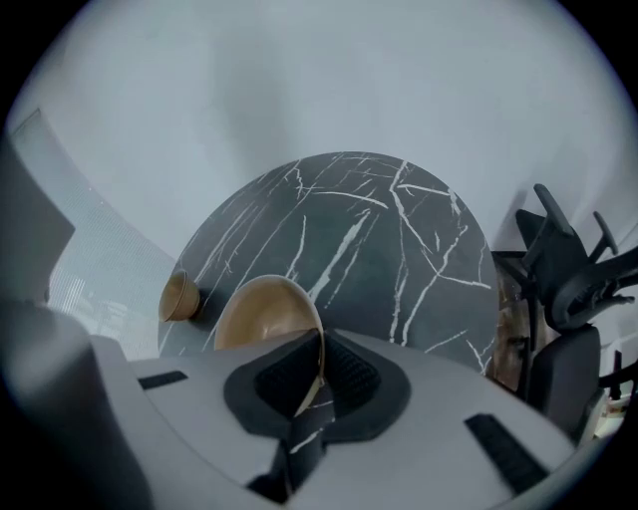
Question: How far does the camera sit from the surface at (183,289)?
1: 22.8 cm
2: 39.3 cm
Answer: 1

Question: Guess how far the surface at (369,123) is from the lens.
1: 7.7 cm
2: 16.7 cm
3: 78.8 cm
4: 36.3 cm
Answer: 4

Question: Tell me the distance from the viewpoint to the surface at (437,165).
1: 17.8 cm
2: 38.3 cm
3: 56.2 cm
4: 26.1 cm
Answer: 2

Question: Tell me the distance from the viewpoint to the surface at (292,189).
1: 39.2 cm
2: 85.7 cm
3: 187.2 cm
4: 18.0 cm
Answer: 1

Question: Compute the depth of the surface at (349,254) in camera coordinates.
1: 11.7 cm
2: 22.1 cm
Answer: 2

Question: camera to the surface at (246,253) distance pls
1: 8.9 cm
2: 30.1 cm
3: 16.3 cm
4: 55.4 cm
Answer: 2

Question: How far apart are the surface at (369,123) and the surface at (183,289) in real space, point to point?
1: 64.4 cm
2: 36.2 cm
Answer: 1

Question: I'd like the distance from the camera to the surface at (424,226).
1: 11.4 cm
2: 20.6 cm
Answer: 2

